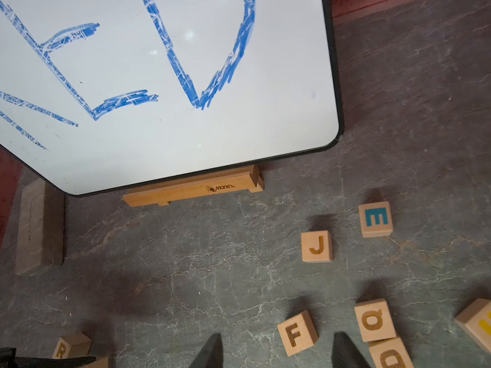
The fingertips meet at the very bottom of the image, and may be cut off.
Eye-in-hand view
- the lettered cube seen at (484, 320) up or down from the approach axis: down
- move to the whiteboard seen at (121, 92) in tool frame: left by 15.0 cm, then up by 7.9 cm, then forward by 19.3 cm
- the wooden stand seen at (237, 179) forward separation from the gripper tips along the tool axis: 19.6 cm
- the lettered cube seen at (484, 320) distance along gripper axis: 7.8 cm
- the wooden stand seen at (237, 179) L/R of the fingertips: left
